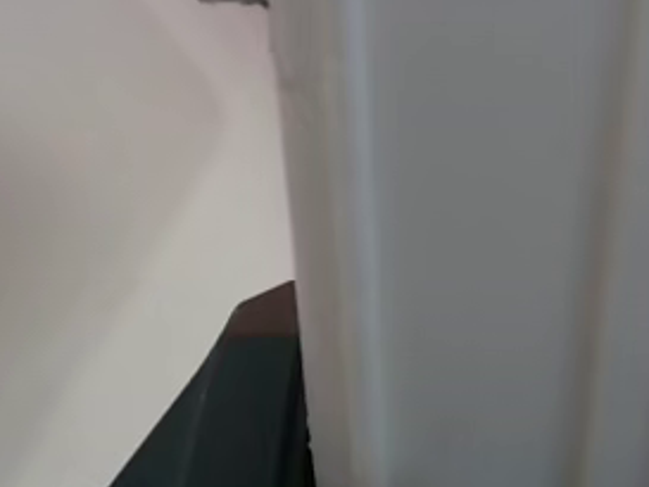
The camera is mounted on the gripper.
<question>Pixel [621, 200] and pixel [36, 378]: which one is nearer to the camera? Tell me briefly.</question>
<answer>Pixel [621, 200], by the look of it.</answer>
<question>I'd like to know which is nearer the camera: pixel [374, 478] or pixel [74, 333]. Tell me briefly.</question>
<answer>Pixel [374, 478] is closer to the camera.</answer>
<question>Nearer to camera: pixel [372, 421], or pixel [67, 359]? Tell me briefly.</question>
<answer>Pixel [372, 421].</answer>
<question>I'd like the distance from the camera to pixel [184, 414]. Use mm. Tell me briefly.</question>
<answer>69 mm, roughly.</answer>
<question>What's the spatial distance between pixel [372, 421] and pixel [184, 414]? Use mm. Tell me briefly.</question>
<answer>Roughly 17 mm in a straight line.</answer>
<question>Not the pixel distance, the real one: how far is pixel [374, 478] from pixel [74, 333]? Use mm. Tell me briefly.</question>
<answer>About 152 mm apart.</answer>
